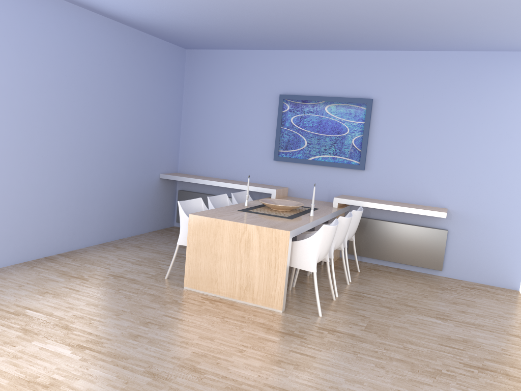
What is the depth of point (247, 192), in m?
4.987
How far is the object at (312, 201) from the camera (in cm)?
471.5
